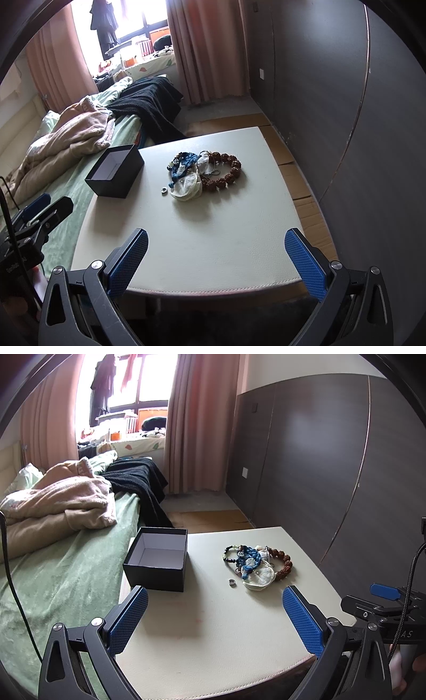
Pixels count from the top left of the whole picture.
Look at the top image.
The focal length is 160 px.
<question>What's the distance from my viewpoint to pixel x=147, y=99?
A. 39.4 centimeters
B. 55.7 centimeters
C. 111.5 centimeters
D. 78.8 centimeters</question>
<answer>D</answer>
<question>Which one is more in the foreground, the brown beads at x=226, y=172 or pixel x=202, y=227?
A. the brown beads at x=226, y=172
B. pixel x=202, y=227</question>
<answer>B</answer>
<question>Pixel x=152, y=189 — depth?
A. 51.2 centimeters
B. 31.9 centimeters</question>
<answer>B</answer>
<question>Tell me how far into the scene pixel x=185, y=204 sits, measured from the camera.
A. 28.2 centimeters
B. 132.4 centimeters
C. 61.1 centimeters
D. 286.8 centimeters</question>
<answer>A</answer>
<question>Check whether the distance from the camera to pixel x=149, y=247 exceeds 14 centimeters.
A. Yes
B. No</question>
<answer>A</answer>
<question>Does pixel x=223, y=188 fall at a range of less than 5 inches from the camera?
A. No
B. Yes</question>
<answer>A</answer>
